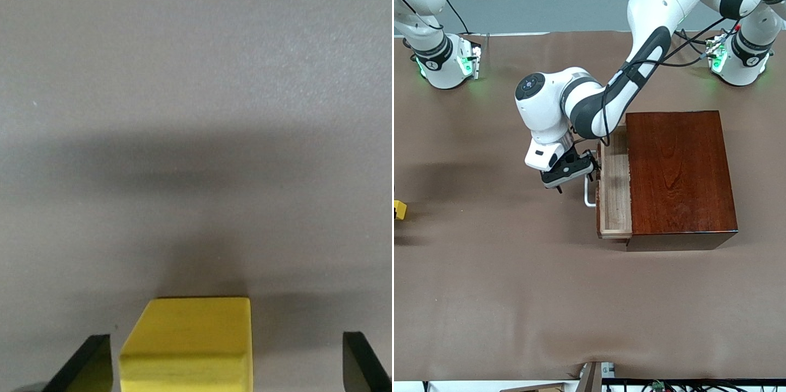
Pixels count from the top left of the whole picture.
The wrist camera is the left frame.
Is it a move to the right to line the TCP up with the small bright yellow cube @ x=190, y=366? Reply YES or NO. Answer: NO
